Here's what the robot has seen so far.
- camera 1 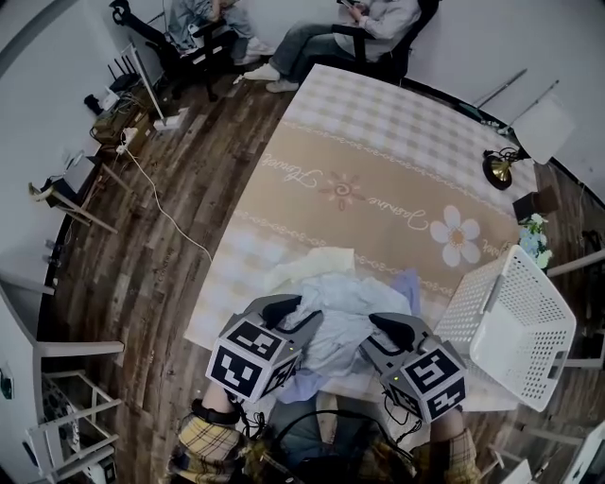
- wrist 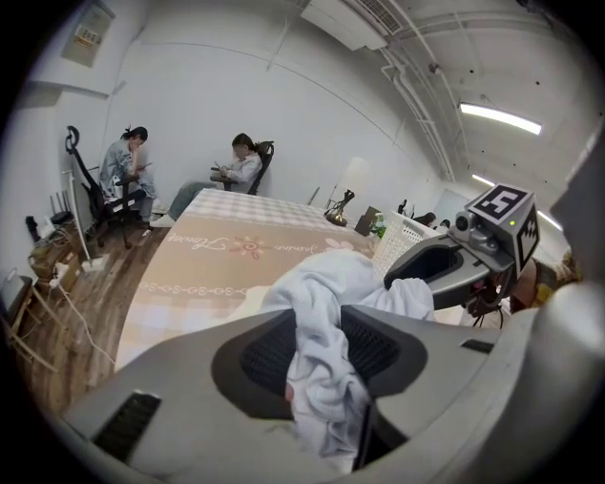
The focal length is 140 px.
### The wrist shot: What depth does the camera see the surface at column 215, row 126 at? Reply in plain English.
The surface at column 215, row 126 sits 1073 millimetres from the camera.

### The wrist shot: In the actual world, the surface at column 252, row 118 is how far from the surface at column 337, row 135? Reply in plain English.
A straight line from the surface at column 252, row 118 to the surface at column 337, row 135 would be 1058 millimetres long.

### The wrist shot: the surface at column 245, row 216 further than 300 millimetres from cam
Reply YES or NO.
YES

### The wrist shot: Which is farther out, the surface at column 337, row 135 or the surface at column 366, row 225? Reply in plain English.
Of the surface at column 337, row 135 and the surface at column 366, row 225, the camera is farther from the surface at column 337, row 135.

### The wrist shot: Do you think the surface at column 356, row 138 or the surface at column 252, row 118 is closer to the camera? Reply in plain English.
Of the two, the surface at column 356, row 138 and the surface at column 252, row 118, the one nearest the camera is the surface at column 252, row 118.

